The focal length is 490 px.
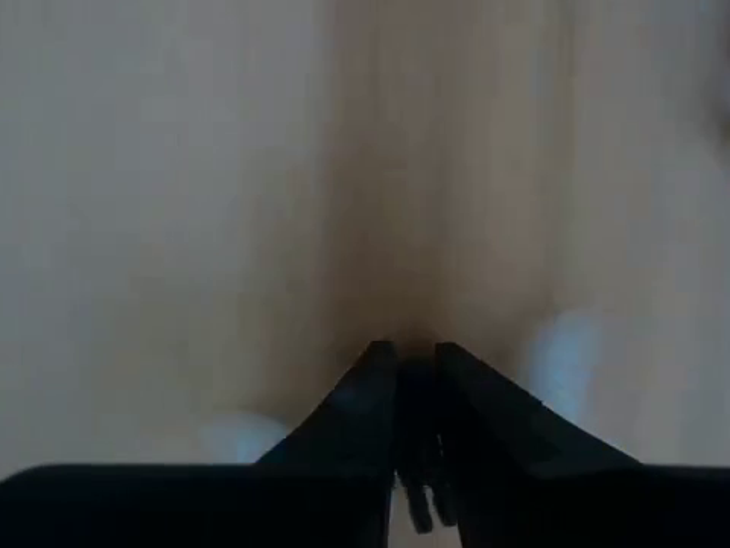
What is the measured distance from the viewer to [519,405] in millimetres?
73

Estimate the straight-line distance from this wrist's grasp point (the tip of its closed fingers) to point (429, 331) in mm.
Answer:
7

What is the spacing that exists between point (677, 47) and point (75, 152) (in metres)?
0.13

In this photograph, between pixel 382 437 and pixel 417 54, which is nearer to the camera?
pixel 382 437

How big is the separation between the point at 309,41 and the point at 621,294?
0.290 feet

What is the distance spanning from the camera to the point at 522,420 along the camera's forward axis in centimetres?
6.9

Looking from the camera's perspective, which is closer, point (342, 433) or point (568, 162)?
point (342, 433)

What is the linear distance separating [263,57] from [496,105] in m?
0.05

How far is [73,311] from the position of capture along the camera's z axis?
10.3 centimetres

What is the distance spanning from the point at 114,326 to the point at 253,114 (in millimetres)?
53

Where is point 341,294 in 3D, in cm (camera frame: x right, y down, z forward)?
(-0.5, 0.4, 10.8)

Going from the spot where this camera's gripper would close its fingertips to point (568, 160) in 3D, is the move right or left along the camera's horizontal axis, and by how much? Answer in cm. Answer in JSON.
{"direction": "right", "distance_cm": 3.4}

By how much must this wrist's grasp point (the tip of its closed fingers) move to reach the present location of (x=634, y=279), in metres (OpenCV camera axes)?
(0.052, -0.018, 0.004)

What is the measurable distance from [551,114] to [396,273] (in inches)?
1.89

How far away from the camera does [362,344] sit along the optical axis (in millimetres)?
109

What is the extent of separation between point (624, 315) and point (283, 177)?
3.28 inches

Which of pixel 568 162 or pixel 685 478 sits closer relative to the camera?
pixel 685 478

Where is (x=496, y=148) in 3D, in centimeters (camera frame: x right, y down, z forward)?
(2.8, -2.7, 10.6)

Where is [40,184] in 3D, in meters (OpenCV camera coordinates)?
(-0.066, -0.018, 0.099)

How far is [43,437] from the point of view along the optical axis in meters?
0.11

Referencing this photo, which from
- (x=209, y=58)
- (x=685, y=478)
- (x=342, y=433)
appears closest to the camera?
(x=685, y=478)

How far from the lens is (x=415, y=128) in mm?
104

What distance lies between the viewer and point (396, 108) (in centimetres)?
10.4

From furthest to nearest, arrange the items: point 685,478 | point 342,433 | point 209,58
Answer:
point 209,58 → point 342,433 → point 685,478

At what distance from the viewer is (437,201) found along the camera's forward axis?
10.7 cm

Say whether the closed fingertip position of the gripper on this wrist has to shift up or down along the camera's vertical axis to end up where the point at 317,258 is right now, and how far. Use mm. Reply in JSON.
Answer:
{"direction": "up", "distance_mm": 22}

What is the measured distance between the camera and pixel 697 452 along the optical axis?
12.0 centimetres
